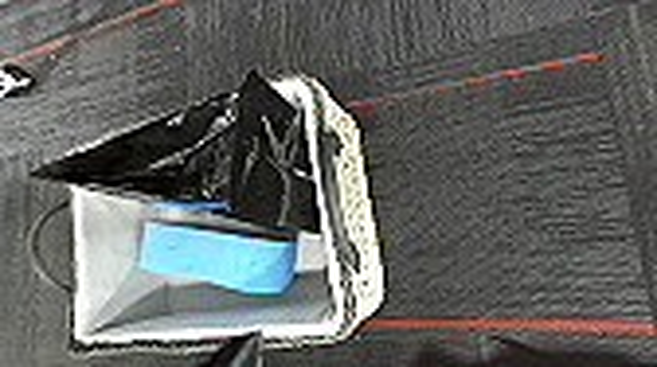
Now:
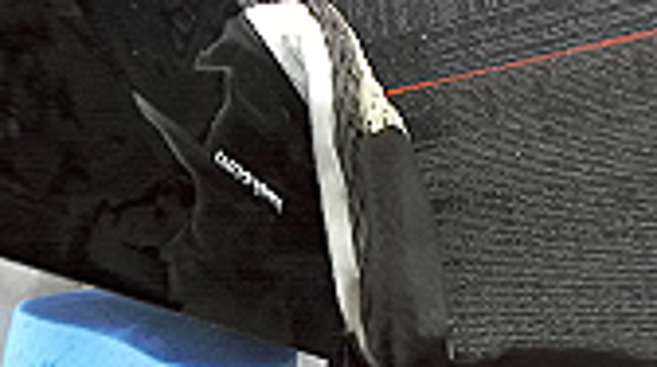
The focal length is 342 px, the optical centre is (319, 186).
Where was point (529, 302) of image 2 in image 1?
[415, 214]
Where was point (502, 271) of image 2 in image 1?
[403, 199]
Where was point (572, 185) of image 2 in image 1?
[437, 155]
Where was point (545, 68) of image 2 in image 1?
[428, 95]
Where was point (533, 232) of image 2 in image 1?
[418, 179]
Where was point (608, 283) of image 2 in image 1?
[449, 202]
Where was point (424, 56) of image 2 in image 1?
[368, 85]
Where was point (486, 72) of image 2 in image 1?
[400, 95]
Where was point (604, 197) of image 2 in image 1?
[450, 161]
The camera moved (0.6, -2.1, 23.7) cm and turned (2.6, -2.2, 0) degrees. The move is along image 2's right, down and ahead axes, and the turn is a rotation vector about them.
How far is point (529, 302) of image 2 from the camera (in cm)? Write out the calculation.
Match in image 1: (415, 214)
Lens distortion: small
Corrected for the turn = (415, 214) rotated by (-2.6, 2.2, 0) degrees = (430, 230)
Shift in x = 430 − 529 = -99 px
Pixels from centre = 430 − 319 = 111 px
Depth = (focal length × move right − pixels from centre × move ahead) ÷ shift = (342 × 0.6 − 111 × 23.7) ÷ (-99) = (205.2 − 2630.7) ÷ (-99) = -2425.5 ÷ (-99) = 24.5 cm
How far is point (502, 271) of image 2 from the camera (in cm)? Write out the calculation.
Match in image 1: (403, 199)
Lens distortion: small
Corrected for the turn = (403, 199) rotated by (-2.6, 2.2, 0) degrees = (417, 215)
Shift in x = 417 − 502 = -85 px
Pixels from centre = 417 − 319 = 98 px
Depth = (focal length × move right − pixels from centre × move ahead) ÷ shift = (342 × 0.6 − 98 × 23.7) ÷ (-85) = (205.2 − 2322.6) ÷ (-85) = -2117.4 ÷ (-85) = 24.9 cm
